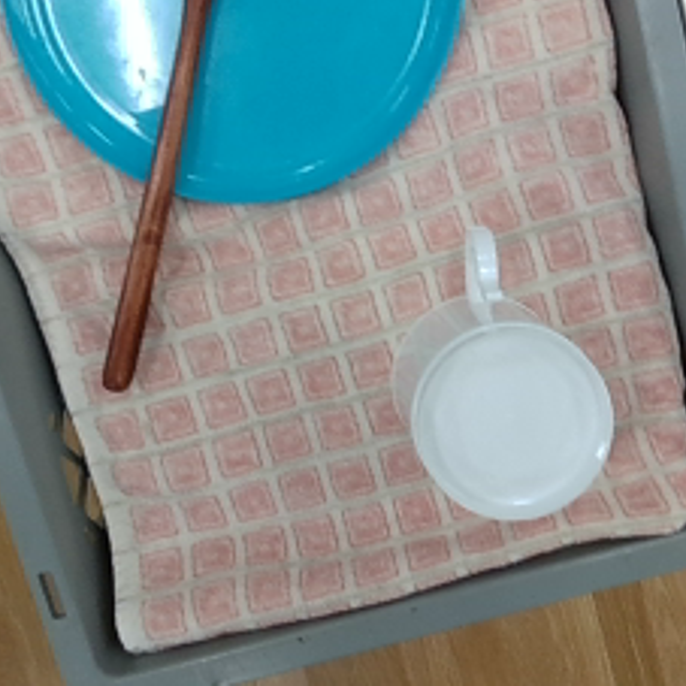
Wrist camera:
Seen from the camera, the pink checked cloth at (270, 497) lies at a depth of 16 inches.
The depth of the cup at (503, 403) is 12 inches.
